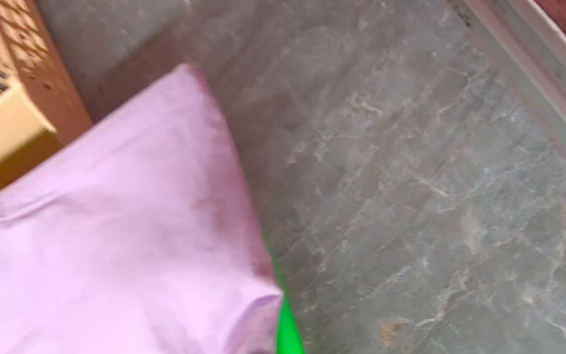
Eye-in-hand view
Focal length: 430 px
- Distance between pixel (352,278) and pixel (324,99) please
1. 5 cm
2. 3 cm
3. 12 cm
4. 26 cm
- 3
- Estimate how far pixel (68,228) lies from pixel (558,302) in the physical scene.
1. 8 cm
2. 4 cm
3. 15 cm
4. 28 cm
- 4
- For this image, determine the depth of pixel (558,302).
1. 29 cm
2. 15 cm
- 1
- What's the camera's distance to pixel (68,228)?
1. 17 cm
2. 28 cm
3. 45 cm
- 1
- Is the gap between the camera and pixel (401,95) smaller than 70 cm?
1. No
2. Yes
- 2
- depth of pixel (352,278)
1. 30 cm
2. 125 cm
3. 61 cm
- 1
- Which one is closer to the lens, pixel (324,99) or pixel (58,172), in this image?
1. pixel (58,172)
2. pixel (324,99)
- 1
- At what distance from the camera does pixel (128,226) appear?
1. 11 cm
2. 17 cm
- 2
